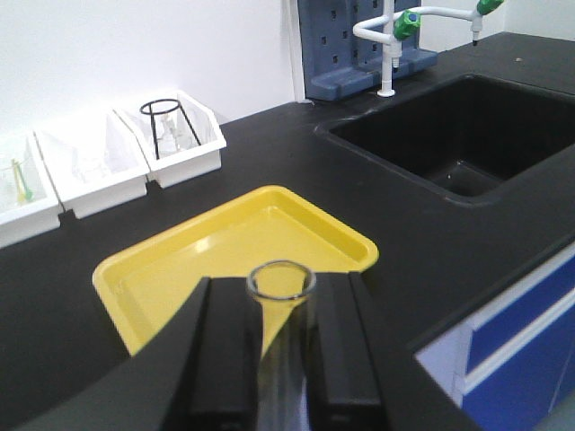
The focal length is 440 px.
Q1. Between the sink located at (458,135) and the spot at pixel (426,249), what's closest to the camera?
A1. the spot at pixel (426,249)

